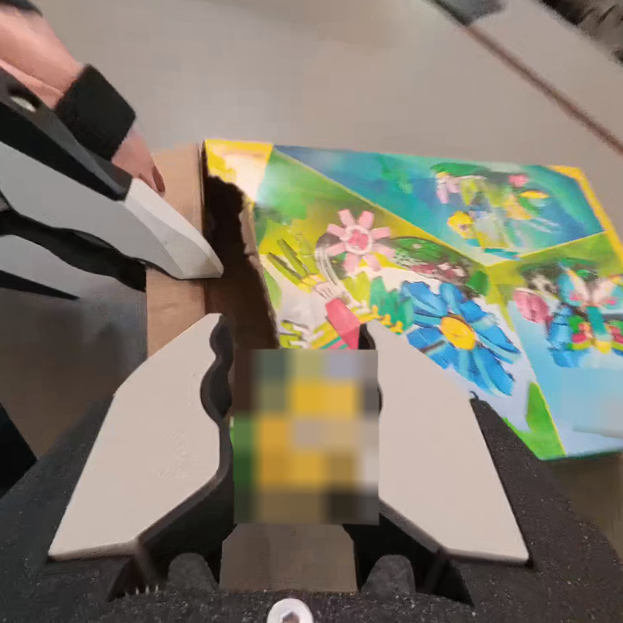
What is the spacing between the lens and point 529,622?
0.05 meters

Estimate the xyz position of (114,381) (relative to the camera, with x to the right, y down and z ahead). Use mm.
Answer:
(-107, 40, 204)

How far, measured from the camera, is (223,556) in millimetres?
175

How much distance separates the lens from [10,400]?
18.6cm

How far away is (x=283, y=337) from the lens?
0.565 ft

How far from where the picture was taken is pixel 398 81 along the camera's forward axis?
419 mm

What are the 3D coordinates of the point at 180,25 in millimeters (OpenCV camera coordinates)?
(-120, -251, 378)

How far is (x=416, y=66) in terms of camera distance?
1.450ft

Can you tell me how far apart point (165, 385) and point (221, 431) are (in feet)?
0.07

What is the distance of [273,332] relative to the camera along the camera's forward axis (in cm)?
17.7

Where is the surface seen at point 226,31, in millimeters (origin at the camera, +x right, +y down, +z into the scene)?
(-81, -252, 391)

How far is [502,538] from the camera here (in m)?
0.06

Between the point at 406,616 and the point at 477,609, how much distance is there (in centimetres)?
1.2

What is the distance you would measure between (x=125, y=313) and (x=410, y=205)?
0.18 m

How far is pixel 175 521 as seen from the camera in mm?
60
